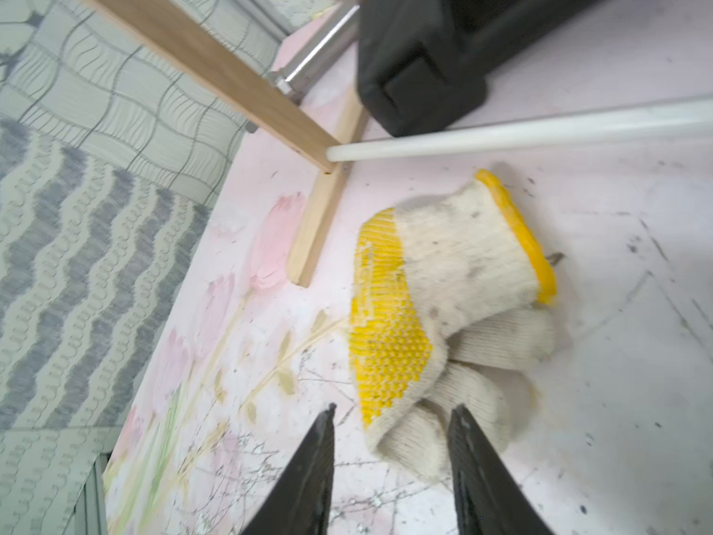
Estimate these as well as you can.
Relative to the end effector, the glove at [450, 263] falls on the right.
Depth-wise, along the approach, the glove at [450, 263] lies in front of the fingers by 8.4 cm.
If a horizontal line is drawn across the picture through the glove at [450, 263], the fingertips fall below it.
